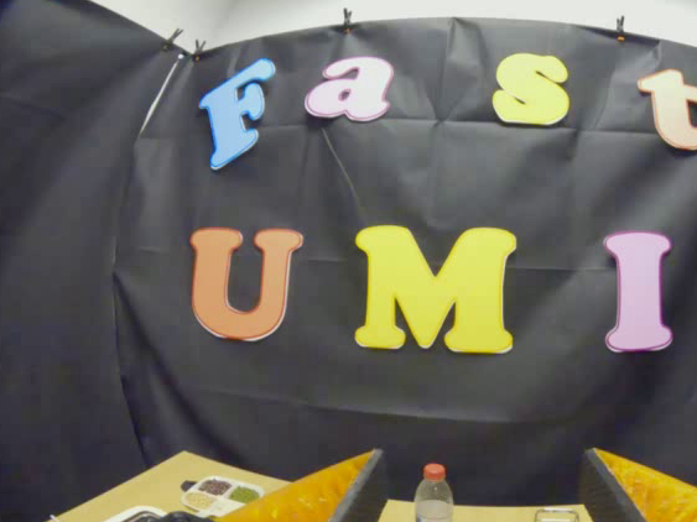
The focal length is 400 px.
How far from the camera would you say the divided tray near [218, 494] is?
27.4 in
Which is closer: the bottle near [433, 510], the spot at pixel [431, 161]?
the bottle near [433, 510]
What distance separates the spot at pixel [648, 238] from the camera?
28.0 in
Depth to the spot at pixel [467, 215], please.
34.1 in
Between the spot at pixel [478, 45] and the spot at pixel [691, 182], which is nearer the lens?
the spot at pixel [691, 182]
